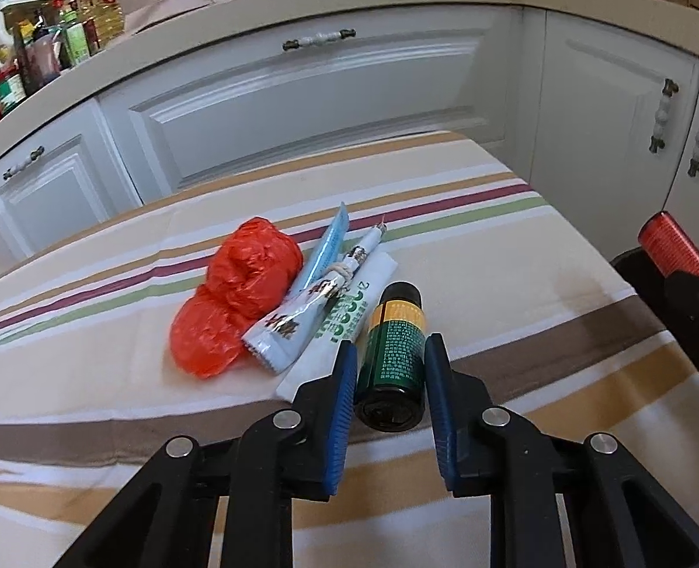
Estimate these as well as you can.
<question>How far is the spot at pixel (94, 141) from me, looking through this camera? Reply in plain English.</question>
<answer>It's roughly 0.467m from the lens.</answer>
<question>What is the Euclidean distance between the spot at pixel (94, 141) and the spot at pixel (561, 390)? Reply in plain English.</question>
<answer>It's about 0.698m.</answer>
<question>Distance between the spot at pixel (321, 316) and the spot at pixel (386, 146) please
Reply in plain English.</question>
<answer>That's roughly 0.206m.</answer>
<question>Please tell me the depth of the spot at pixel (344, 154) as seen from the camera. Reply in plain English.</question>
<answer>Its depth is about 0.319m.</answer>
<question>When you look at this picture and think about how far things are from the camera, which would you say is nearer, the spot at pixel (561, 390) or the spot at pixel (386, 146)? Reply in plain English.</question>
<answer>Looks like the spot at pixel (561, 390).</answer>
